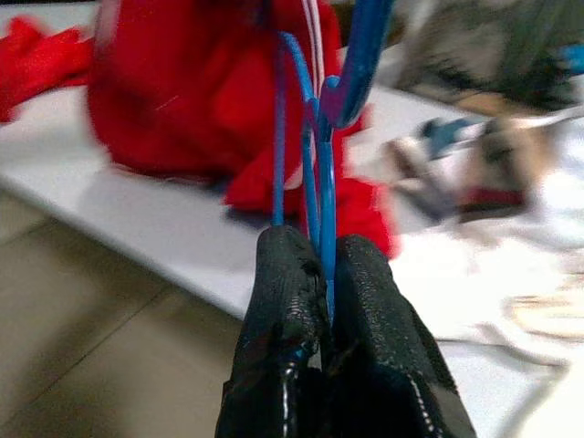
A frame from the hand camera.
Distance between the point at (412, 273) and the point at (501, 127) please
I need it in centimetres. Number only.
15.8

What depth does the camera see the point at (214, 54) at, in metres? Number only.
0.257

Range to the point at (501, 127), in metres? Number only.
0.328

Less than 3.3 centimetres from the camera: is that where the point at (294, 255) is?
nope

